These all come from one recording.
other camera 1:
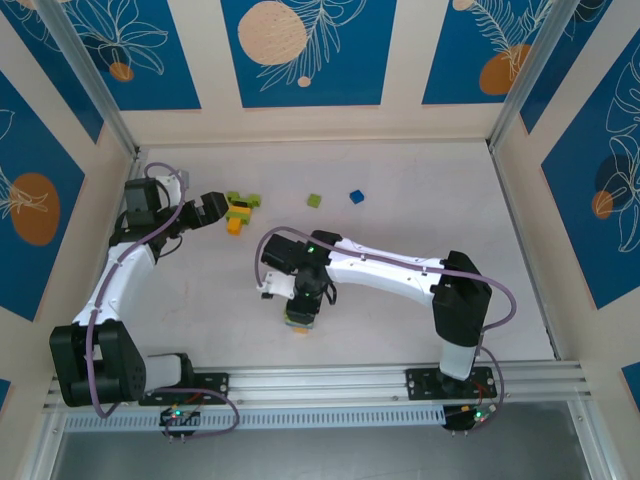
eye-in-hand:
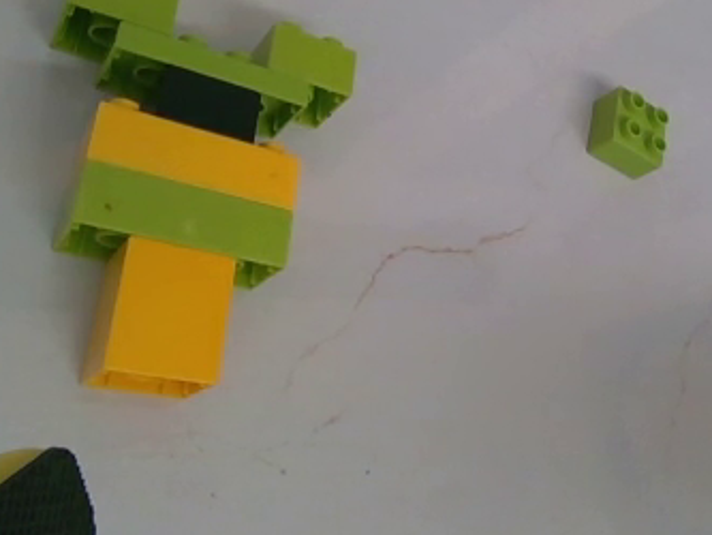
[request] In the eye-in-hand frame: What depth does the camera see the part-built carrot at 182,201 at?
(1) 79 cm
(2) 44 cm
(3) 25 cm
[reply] (3)
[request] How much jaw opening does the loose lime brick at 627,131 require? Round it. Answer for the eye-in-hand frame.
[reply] 4 cm
